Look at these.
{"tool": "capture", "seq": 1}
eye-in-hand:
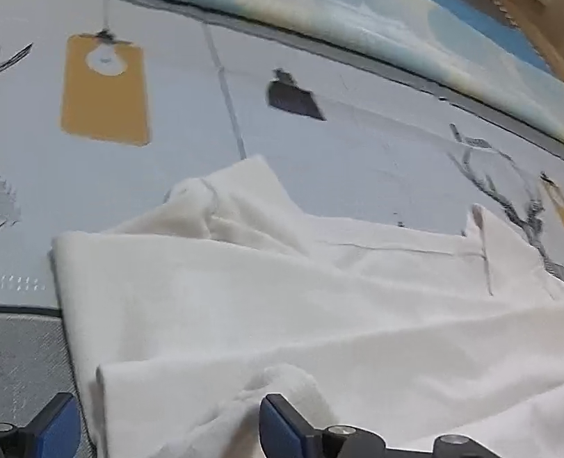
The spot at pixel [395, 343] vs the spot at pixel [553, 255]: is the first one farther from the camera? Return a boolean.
False

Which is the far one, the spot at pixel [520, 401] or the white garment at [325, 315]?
The spot at pixel [520, 401]

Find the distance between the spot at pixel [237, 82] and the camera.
~418 millimeters

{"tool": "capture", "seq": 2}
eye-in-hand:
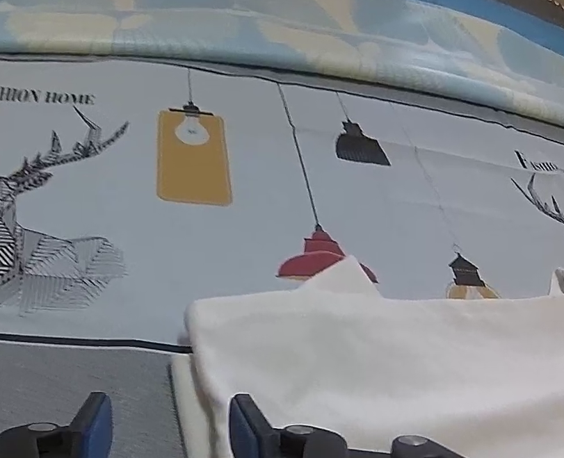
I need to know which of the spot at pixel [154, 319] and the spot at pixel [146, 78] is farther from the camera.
The spot at pixel [146, 78]

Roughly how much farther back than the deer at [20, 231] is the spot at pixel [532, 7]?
~792 millimeters

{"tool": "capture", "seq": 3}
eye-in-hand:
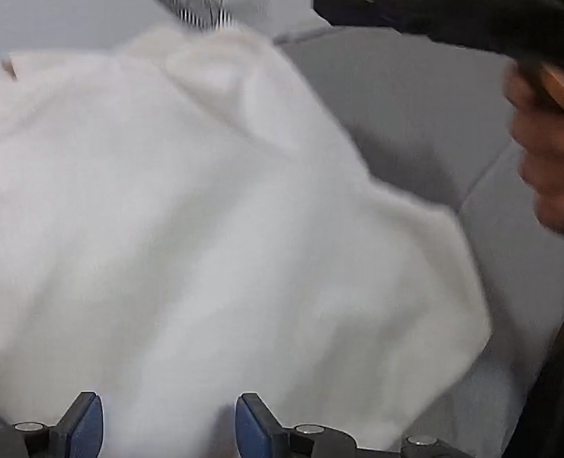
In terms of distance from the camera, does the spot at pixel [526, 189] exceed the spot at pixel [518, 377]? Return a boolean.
True

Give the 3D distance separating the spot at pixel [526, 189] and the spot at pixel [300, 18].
~296 millimeters

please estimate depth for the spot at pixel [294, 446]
~101 millimeters

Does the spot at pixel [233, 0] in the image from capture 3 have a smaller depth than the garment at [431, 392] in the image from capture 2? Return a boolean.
False

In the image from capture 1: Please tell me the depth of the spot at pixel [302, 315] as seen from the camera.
~282 millimeters

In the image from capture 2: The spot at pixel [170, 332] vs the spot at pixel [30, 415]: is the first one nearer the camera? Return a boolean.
False

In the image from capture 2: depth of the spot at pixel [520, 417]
~339 millimeters

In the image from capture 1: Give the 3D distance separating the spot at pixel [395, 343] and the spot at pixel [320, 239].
~82 millimeters

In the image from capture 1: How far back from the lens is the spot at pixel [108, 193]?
~281 millimeters

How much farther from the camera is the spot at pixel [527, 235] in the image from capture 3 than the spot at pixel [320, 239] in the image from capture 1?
137 millimeters

